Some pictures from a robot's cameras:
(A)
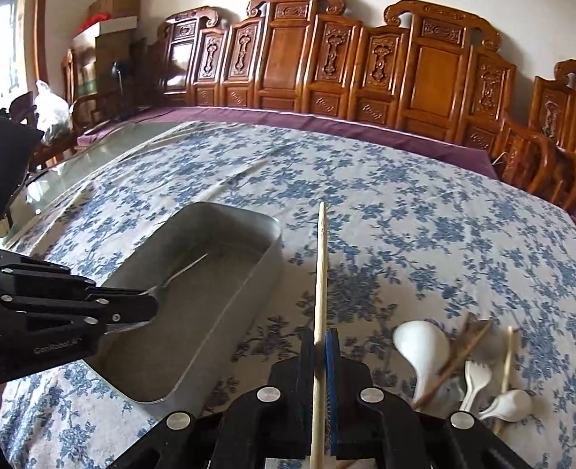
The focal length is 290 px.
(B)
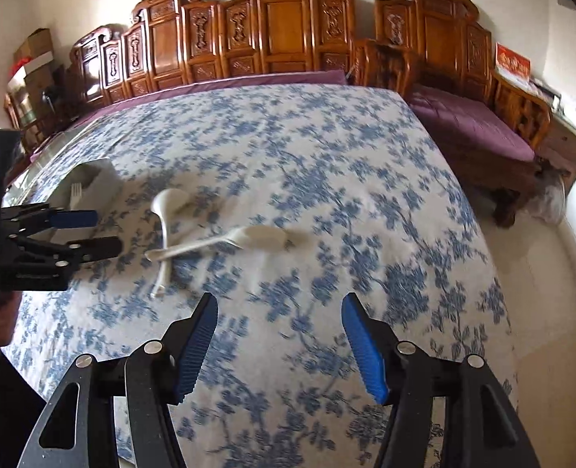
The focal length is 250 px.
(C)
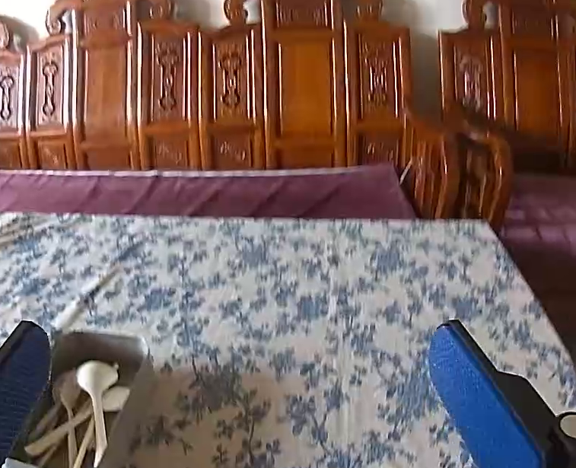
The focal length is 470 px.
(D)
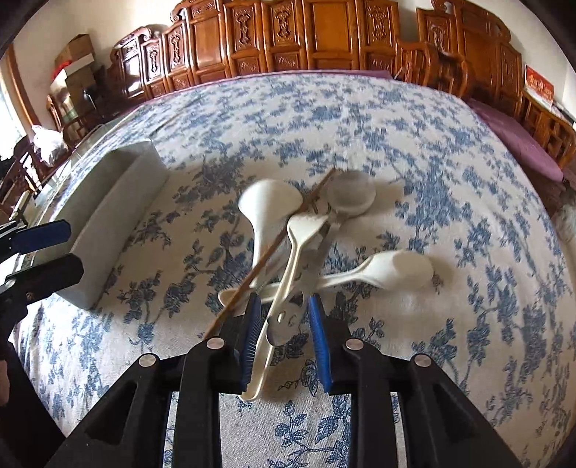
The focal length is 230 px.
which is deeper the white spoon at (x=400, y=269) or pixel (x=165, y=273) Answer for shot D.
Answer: Pixel (x=165, y=273) is the farther one.
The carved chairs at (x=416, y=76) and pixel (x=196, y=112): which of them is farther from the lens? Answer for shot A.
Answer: Pixel (x=196, y=112) is the more distant one.
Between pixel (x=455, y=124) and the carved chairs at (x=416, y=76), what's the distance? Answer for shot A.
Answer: Approximately 270 mm.
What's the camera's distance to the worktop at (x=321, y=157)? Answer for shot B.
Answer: It's about 360 mm away.
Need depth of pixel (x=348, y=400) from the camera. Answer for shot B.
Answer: Somewhere near 158 mm.
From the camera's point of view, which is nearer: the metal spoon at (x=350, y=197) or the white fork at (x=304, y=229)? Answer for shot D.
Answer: the white fork
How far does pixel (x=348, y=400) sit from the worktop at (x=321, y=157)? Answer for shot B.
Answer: Close to 314 mm.
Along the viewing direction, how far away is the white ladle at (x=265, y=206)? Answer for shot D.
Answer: I'd say 171 mm.
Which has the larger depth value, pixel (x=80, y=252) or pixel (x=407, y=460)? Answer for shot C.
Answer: Pixel (x=80, y=252).
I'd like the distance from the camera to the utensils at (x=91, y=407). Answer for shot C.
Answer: That's 462 mm.
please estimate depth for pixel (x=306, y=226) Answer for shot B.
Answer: Its depth is about 274 mm.
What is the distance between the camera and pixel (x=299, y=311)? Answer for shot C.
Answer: It's roughly 670 mm from the lens.
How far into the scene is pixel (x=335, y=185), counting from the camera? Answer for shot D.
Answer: 197 mm.
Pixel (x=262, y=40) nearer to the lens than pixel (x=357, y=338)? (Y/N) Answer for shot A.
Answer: N.
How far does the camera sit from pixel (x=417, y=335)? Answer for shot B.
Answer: 186 mm or so.
